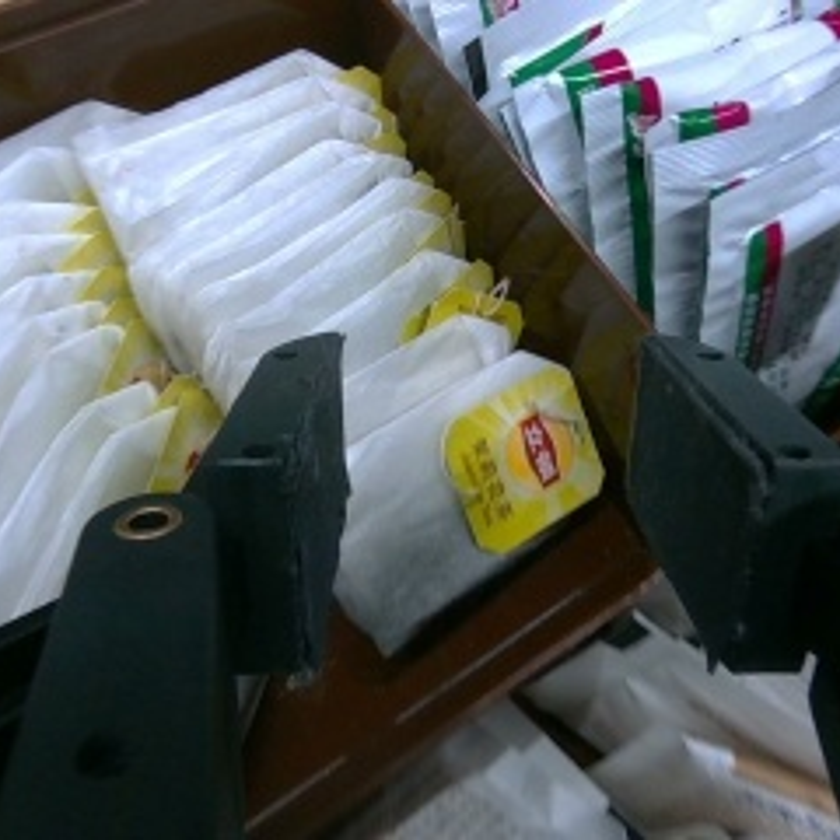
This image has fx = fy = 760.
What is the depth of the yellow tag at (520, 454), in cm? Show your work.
True span: about 2.7 cm
Edges: (497, 397), (549, 524)
Span in the image = sqrt((549 - 497)^2 + (524 - 397)^2) = 137 px
Distance from the camera = focal length * true span / span in the image = 760 * 2.7 / 137 = 15.0 cm
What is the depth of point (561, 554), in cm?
15.4
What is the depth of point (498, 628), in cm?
14.0
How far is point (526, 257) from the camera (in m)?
0.143
